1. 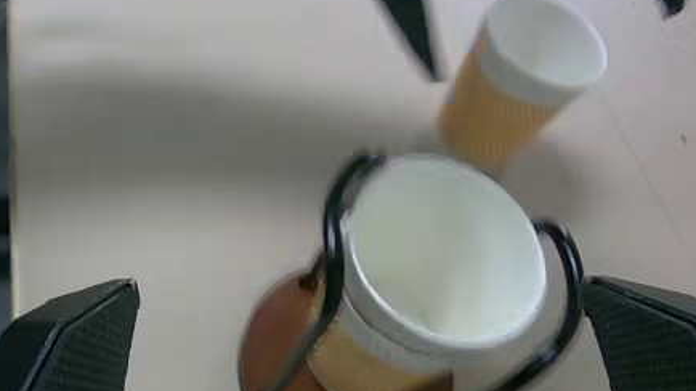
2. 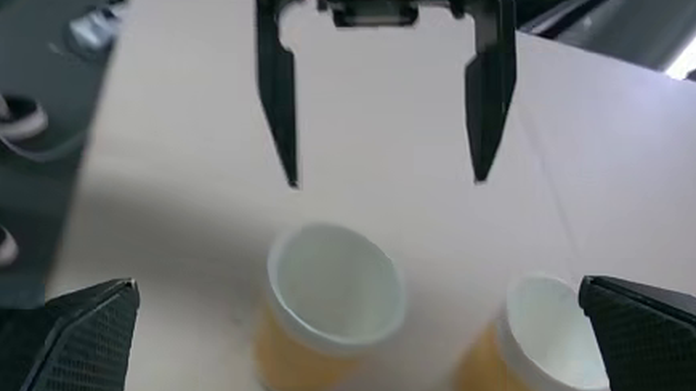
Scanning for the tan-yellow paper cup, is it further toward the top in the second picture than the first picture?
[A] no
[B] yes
A

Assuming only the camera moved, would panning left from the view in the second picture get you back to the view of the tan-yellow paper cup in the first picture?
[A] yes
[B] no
A

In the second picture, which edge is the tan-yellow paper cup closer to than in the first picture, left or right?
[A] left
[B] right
A

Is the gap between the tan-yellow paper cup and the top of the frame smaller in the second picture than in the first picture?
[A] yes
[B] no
B

